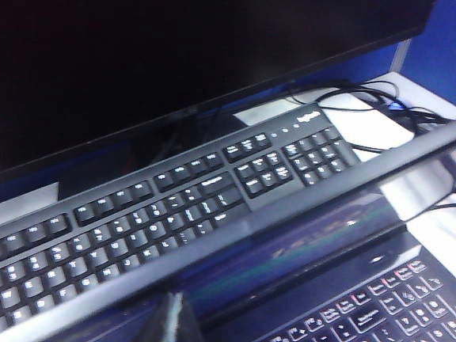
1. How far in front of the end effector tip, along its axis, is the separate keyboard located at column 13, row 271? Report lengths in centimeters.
Approximately 16 cm
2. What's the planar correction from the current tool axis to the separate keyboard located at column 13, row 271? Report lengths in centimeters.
Left: 16 cm; down: 16 cm
